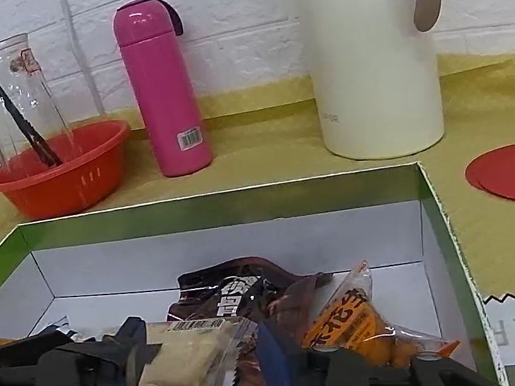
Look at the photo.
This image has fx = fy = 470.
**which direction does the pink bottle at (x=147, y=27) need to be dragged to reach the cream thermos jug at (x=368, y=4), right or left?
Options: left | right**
right

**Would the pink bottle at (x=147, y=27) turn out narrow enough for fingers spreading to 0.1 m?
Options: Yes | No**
Yes

